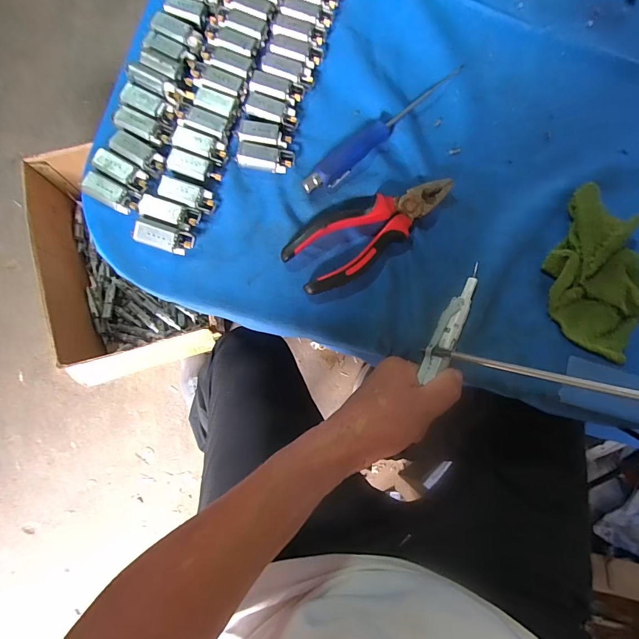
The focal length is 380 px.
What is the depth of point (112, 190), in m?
0.30
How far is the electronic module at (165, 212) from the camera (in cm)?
31.0
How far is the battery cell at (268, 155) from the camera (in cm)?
32.4
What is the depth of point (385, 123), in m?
0.33
